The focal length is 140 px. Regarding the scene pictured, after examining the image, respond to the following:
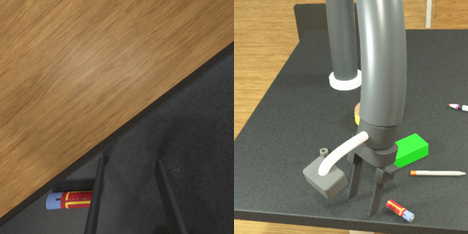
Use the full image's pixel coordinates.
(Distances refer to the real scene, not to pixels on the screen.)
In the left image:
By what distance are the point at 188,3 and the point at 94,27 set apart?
56.8 cm

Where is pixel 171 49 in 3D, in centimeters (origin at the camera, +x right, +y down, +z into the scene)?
(33.5, -41.6, 83.9)

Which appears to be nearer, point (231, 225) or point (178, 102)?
point (178, 102)

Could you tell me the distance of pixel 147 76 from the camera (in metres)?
0.867

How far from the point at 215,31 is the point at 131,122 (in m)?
1.035

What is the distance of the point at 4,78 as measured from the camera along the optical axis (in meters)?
0.858

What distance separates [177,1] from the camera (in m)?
0.788

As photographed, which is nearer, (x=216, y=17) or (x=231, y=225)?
(x=231, y=225)

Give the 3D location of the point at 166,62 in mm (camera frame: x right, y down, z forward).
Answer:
(315, -344, 852)

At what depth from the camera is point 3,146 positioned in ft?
3.103

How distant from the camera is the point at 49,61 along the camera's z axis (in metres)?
0.842

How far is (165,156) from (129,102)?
775 mm

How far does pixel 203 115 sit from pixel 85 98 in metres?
0.823

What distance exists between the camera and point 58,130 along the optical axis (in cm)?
92.9

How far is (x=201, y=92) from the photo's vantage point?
12.4 cm

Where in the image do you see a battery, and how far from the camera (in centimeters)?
(68, 200), 12.9 centimeters

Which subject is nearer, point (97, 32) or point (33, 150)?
point (97, 32)

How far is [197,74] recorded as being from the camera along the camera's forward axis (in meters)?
0.130
